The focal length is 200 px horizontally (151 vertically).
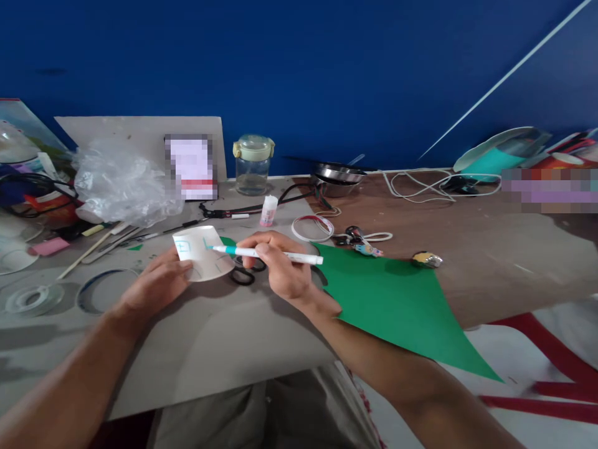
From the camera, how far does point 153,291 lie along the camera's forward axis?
0.194 metres

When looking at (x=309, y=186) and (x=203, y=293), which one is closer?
(x=203, y=293)

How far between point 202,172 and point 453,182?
2.279ft

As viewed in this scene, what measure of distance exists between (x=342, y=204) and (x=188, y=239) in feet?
1.261

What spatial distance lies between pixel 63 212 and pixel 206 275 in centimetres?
31.7

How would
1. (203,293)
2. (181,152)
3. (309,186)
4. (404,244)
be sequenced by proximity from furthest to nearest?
(309,186)
(404,244)
(181,152)
(203,293)

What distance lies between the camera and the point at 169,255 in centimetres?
23.4

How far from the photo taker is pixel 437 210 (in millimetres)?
575

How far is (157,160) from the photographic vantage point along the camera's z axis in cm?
32.3

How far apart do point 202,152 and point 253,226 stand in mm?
229

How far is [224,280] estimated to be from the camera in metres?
0.303

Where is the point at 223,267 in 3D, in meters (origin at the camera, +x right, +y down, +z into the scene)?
(-0.094, 0.071, 0.234)

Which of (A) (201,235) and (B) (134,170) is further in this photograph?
(B) (134,170)

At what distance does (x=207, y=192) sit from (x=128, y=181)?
5.90 inches

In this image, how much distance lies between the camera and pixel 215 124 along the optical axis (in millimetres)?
346

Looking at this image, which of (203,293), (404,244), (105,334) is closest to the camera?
(105,334)

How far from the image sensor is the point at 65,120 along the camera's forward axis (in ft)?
0.823

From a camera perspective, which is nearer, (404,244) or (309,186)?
(404,244)

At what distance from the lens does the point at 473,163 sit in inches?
28.57

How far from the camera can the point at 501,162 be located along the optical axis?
689mm

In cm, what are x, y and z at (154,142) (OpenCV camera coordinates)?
(-26.4, -20.0, 32.1)

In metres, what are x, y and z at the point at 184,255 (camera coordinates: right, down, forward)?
(-0.137, 0.050, 0.216)

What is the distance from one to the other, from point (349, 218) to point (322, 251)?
0.472 feet
